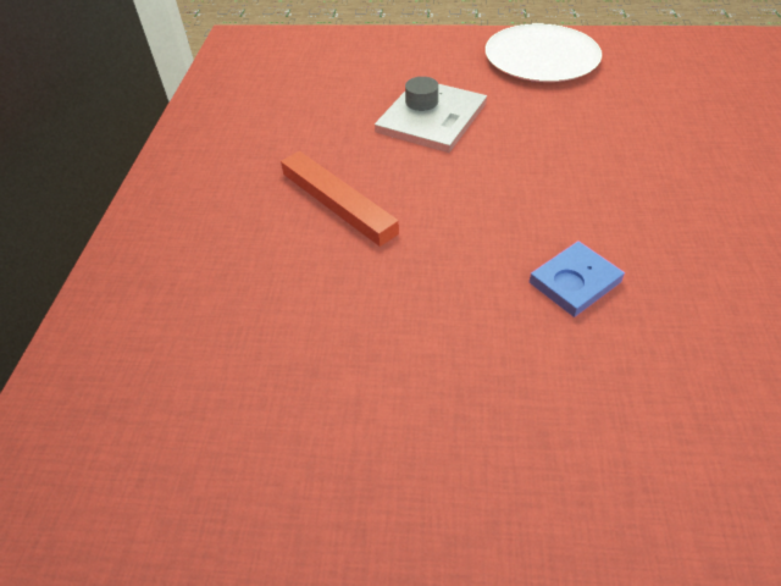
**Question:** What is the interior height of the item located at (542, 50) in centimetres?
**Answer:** 1

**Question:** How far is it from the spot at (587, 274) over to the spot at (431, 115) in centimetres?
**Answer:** 32

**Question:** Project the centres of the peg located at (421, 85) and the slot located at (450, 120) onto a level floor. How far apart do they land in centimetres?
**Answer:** 6

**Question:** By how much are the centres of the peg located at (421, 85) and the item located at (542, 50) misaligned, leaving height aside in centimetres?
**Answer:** 22

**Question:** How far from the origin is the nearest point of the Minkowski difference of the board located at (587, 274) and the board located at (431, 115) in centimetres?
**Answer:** 22

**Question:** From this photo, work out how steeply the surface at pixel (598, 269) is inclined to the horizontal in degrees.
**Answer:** 1

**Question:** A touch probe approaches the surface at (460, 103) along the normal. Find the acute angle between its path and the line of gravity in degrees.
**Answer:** 0

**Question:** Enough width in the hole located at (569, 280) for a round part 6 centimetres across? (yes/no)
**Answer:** No.

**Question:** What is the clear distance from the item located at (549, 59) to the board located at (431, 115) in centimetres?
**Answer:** 7

